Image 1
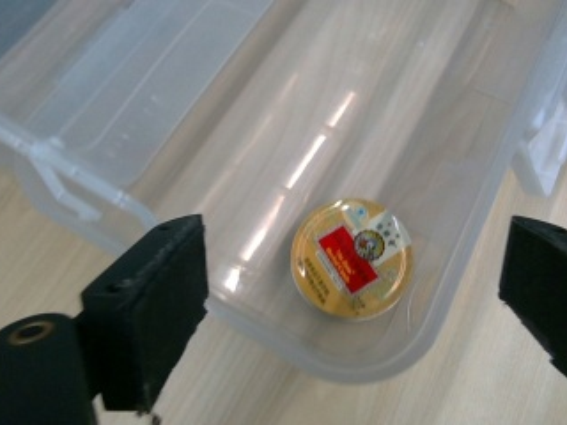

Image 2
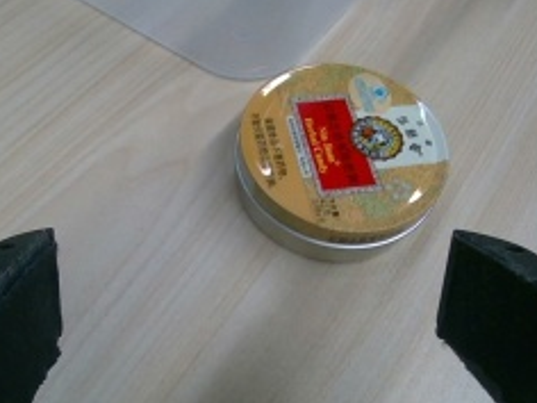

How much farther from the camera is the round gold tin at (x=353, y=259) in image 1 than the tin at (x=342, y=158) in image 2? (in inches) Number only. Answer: 2.2
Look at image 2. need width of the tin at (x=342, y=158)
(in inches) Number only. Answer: 2.7
